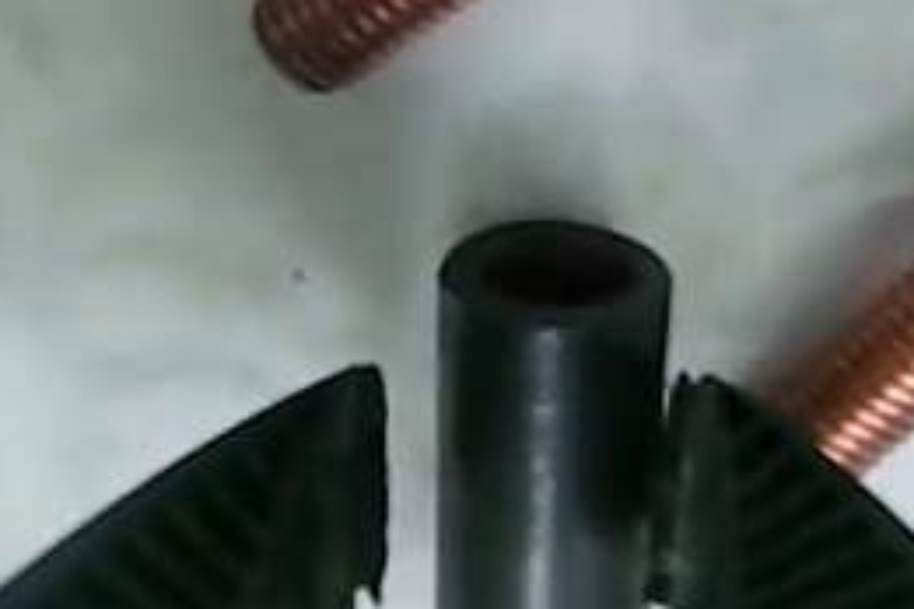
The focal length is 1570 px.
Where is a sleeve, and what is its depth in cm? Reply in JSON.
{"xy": [551, 446], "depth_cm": 11.6}
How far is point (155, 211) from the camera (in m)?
0.131
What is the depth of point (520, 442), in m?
0.116
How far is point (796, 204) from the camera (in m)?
0.132
